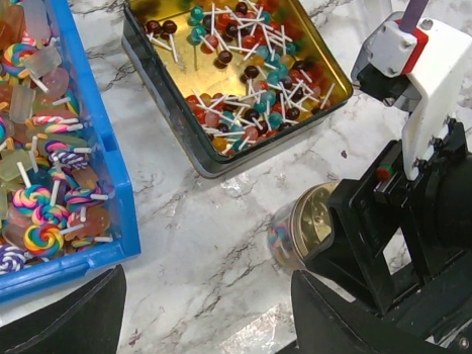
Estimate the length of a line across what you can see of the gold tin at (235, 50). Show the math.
Real size ≈ 17.7 cm
Opposite edges: (154, 99), (305, 10)
Size in pixels = sqrt((305 - 154)^2 + (99 - 10)^2) = 175 px
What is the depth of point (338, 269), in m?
0.288
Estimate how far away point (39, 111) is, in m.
0.289
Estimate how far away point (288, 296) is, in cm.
38.4
